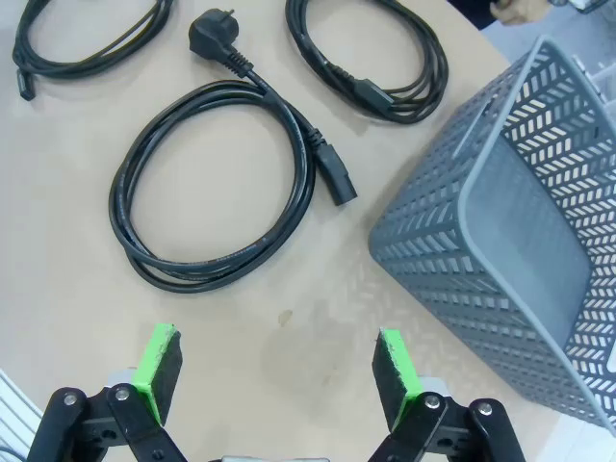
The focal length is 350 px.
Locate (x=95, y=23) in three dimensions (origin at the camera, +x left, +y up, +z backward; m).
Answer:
(0.154, 0.164, -0.194)

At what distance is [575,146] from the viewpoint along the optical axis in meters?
0.20

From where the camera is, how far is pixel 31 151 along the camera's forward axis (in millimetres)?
187

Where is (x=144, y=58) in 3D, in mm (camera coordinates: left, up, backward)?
(109, 128, -206)

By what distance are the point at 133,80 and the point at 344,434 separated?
11.16 inches

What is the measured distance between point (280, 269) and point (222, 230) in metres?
0.04

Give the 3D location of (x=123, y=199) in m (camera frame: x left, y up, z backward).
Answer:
(0.104, 0.025, -0.189)

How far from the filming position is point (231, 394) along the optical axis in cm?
20.7

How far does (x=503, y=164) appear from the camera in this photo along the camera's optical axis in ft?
0.83

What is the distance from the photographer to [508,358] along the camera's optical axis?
18.6cm

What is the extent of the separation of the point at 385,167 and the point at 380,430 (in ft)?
0.61

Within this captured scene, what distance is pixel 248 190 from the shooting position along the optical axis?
0.709 ft

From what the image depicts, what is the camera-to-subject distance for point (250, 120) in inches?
8.63

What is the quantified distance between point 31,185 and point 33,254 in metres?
0.05

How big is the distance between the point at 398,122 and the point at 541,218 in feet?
0.50

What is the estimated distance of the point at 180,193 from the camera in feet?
0.70

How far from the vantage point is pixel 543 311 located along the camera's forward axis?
9.63 inches

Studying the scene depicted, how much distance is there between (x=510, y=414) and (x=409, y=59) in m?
0.30
